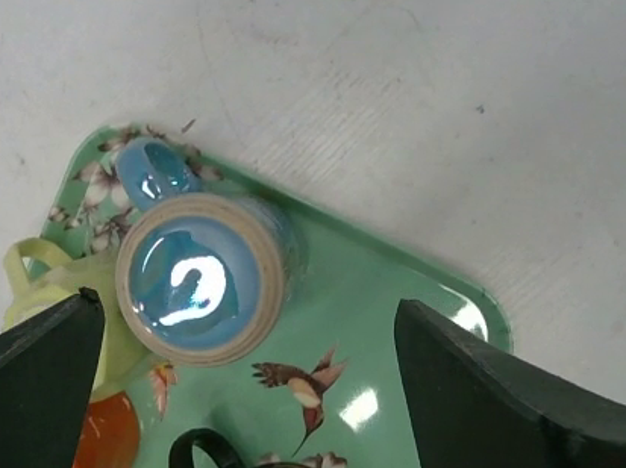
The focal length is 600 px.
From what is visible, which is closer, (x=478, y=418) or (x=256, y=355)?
(x=478, y=418)

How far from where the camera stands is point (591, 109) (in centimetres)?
35.9

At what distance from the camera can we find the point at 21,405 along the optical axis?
101 mm

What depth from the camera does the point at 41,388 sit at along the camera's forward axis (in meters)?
0.109

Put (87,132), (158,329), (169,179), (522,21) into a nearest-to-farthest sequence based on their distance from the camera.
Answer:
(158,329)
(169,179)
(522,21)
(87,132)

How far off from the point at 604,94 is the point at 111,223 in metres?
0.313

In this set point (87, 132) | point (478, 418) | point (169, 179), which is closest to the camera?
point (478, 418)

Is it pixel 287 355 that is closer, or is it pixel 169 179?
pixel 169 179

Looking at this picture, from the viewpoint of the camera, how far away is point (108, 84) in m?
0.385

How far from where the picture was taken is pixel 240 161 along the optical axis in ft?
1.255

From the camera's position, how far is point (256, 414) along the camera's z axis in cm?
39.2

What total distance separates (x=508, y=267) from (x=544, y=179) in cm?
5.6

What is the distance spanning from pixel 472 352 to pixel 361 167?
0.276 m

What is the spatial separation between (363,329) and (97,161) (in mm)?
205

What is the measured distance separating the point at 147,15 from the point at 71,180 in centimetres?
11.8

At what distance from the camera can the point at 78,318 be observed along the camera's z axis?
13.0cm

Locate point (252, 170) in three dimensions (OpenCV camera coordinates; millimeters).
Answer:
(-39, -41, 382)

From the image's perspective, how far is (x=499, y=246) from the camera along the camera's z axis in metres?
0.372

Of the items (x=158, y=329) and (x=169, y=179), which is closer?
(x=158, y=329)

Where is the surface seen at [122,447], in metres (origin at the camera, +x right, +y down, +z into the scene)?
(-0.125, 0.139, 0.377)

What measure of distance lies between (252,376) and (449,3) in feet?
0.858

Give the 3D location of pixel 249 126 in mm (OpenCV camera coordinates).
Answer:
(-41, -68, 379)

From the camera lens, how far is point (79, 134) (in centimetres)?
39.0
